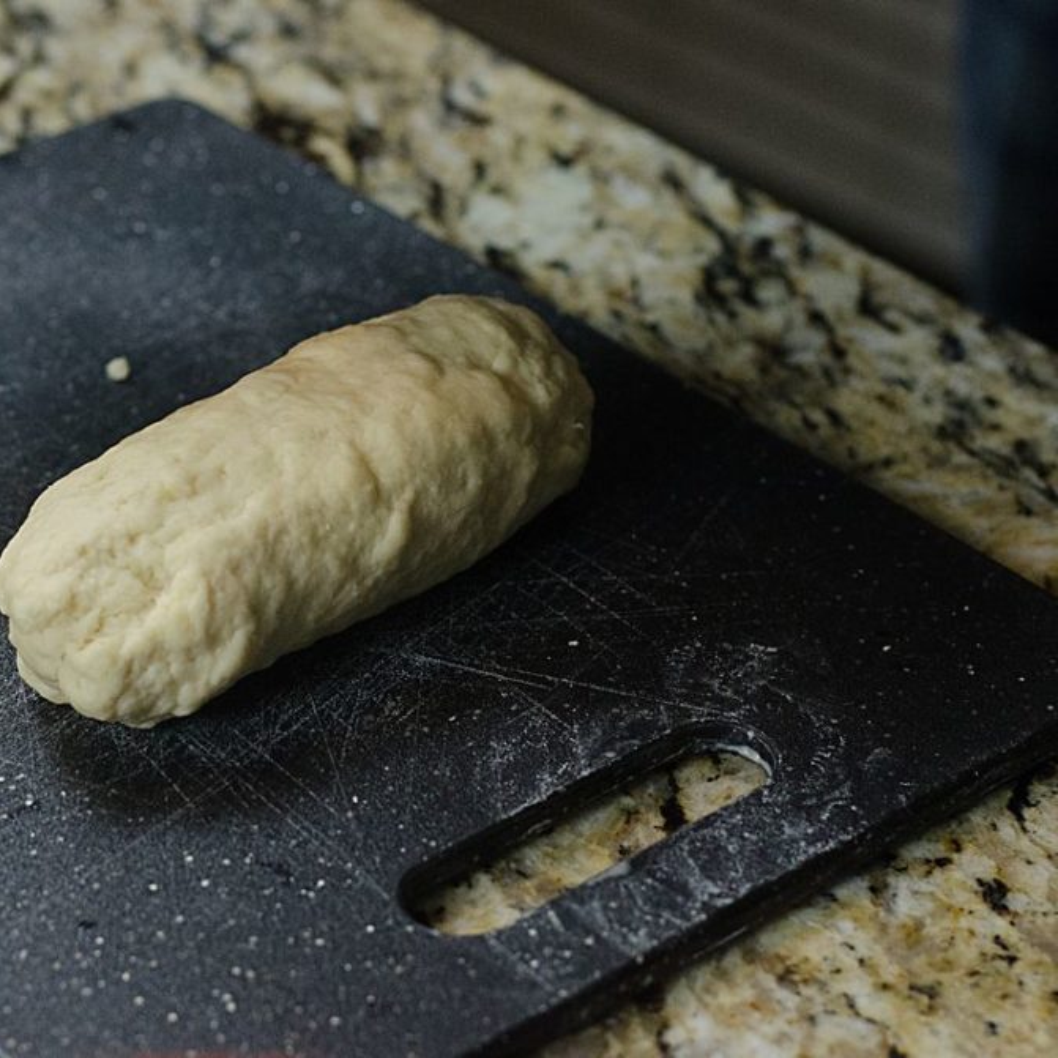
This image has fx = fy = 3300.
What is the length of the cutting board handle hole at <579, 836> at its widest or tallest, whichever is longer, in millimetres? The estimate for the length of the cutting board handle hole at <579, 836> is 89 mm.
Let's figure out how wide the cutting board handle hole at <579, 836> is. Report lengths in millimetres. A grasp on the cutting board handle hole at <579, 836> requires a jaw opening of about 21 mm.
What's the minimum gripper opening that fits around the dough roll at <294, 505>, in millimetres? The span of the dough roll at <294, 505> from edge to edge is 62 mm.
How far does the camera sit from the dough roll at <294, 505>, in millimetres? The distance between the camera and the dough roll at <294, 505> comes out to 773 mm.
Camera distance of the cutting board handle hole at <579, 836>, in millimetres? The cutting board handle hole at <579, 836> appears at a camera distance of 771 mm.
